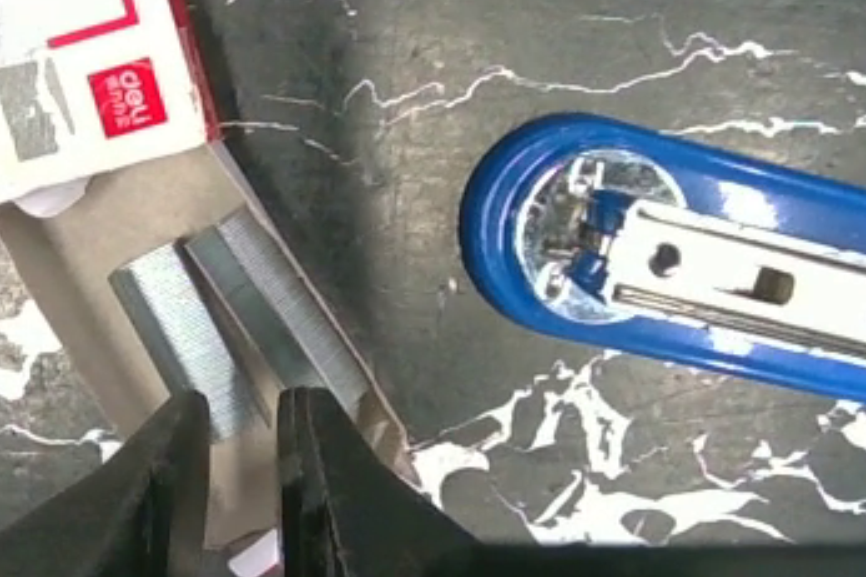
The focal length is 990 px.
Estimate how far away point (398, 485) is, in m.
0.101
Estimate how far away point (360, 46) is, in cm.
16.3
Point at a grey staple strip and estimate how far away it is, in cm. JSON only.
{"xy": [153, 286], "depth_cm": 16.1}
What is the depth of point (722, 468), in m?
0.176
